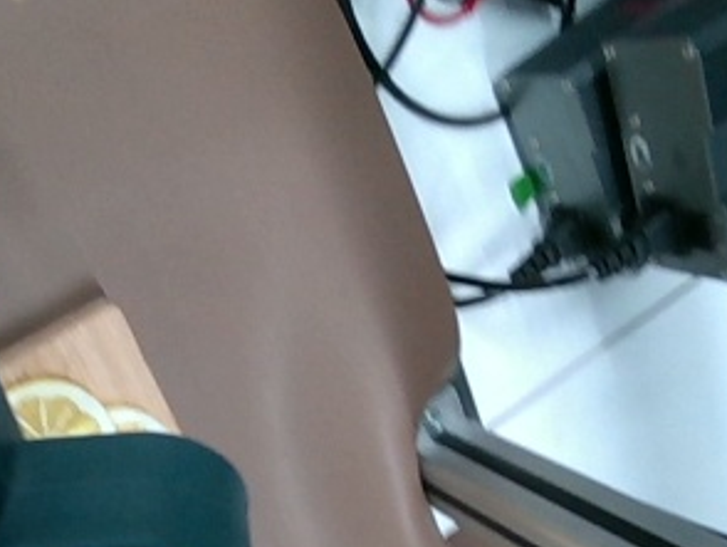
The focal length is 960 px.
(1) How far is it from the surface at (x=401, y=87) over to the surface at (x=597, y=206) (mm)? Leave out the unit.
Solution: 120
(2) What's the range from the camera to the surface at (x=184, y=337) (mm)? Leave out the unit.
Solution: 432
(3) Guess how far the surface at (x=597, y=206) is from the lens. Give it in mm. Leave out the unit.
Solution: 514
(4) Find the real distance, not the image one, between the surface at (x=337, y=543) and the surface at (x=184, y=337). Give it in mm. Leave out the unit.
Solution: 143
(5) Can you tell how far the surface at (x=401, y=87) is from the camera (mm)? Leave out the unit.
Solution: 496
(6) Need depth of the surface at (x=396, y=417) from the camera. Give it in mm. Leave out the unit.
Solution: 496
